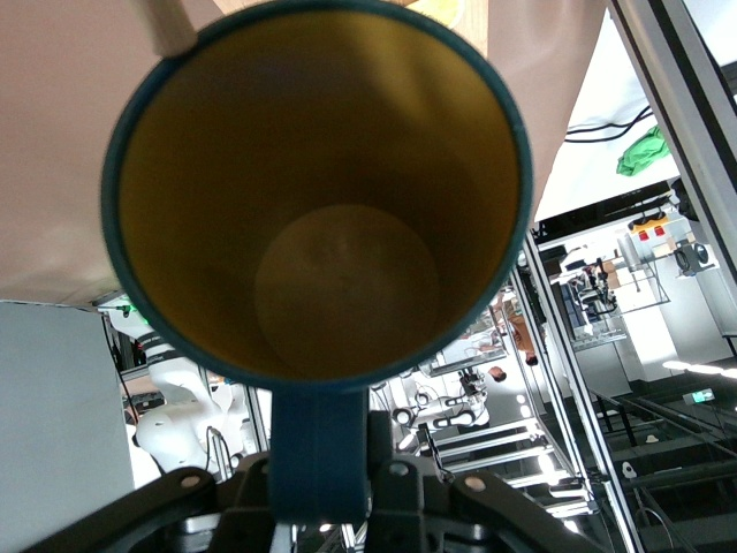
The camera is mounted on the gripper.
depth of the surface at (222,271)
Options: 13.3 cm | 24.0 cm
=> 13.3 cm
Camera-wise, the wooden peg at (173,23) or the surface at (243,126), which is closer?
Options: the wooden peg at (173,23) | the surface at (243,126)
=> the wooden peg at (173,23)
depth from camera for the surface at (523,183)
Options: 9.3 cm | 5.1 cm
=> 9.3 cm
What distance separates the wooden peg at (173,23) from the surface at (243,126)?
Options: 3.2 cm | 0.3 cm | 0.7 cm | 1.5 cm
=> 3.2 cm
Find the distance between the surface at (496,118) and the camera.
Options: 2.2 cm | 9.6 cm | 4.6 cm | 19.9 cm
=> 9.6 cm
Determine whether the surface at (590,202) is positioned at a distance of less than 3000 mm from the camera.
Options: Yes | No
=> Yes
